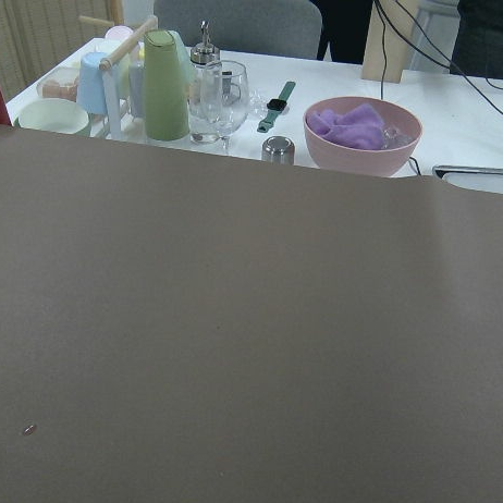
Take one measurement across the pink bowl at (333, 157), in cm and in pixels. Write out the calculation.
Real size ≈ 18.6 cm
Edge pixels: (304, 128), (417, 142)
Apparent size = √((417 - 304)² + (142 - 128)²) = 114 px
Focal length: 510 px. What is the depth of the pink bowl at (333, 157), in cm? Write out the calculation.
Distance = focal length · real size / apparent size = 510 · 18.6 / 114 = 83.2 cm
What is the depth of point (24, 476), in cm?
38.3
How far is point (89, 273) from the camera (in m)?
0.548
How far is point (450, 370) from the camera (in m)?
0.466
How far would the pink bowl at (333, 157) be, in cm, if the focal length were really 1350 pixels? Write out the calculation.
Distance = focal length · real size / apparent size = 1350 · 18.6 / 114 = 220.3 cm
